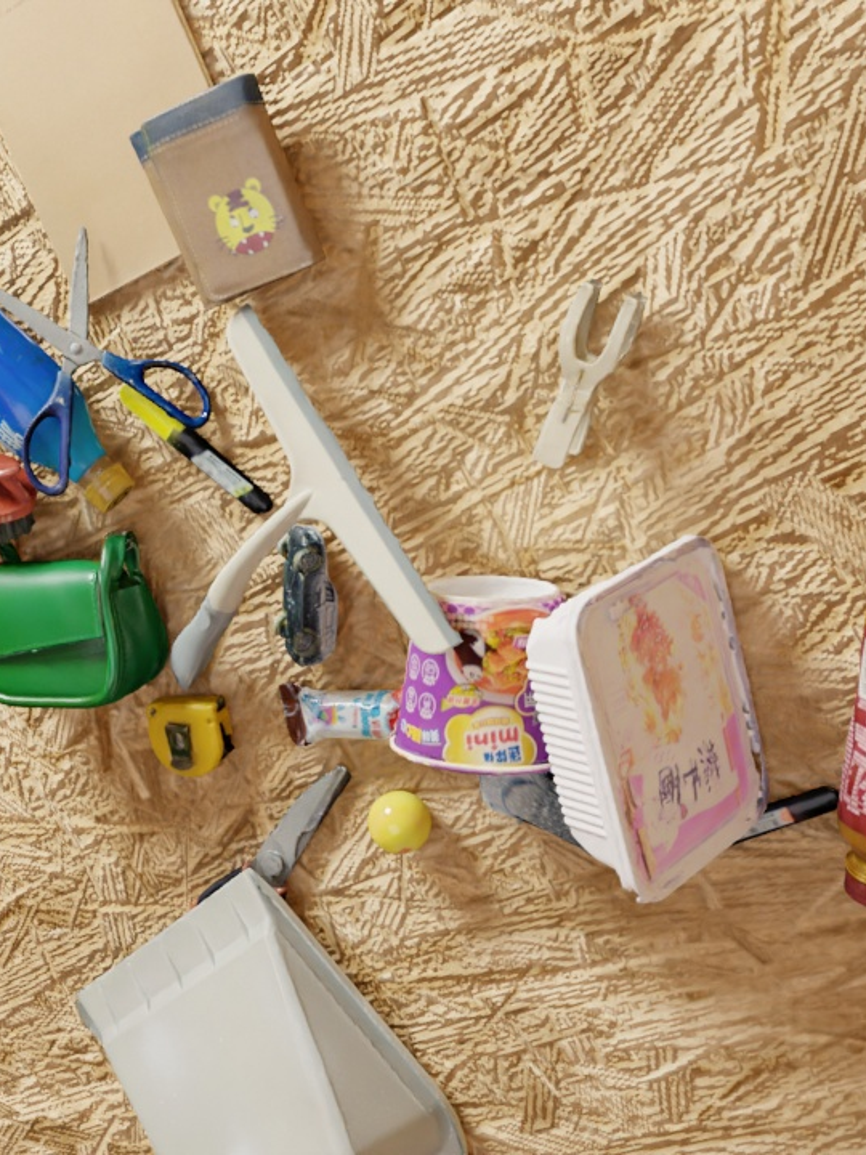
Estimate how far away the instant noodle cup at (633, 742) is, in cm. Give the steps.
Endpoints: (614, 575), (686, 881)
True size ~ 17.4 cm
Size in the image = sqrt((686 - 614)**2 + (881 - 575)**2) = 314 px
Focal length ~ 1470 px
Depth = focal length * true size / size in the image = 1470 * 17.4 / 314 = 81.5 cm
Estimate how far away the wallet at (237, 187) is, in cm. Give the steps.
Endpoints: (186, 100), (267, 283)
True size ~ 11.7 cm
Size in the image = sqrt((267 - 186)**2 + (283 - 100)**2) = 200 px
Depth = focal length * true size / size in the image = 1470 * 11.7 / 200 = 86.0 cm
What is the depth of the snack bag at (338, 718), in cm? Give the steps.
Endpoints: (283, 714), (396, 714)
True size ~ 7.3 cm
Size in the image = 396 - 283 = 113 px
Depth = focal length * true size / size in the image = 1470 * 7.3 / 113 = 95.0 cm
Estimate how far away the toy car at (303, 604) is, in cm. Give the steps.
Endpoints: (307, 526), (307, 666)
True size ~ 8.8 cm
Size in the image = 666 - 526 = 140 px
Depth = focal length * true size / size in the image = 1470 * 8.8 / 140 = 92.4 cm
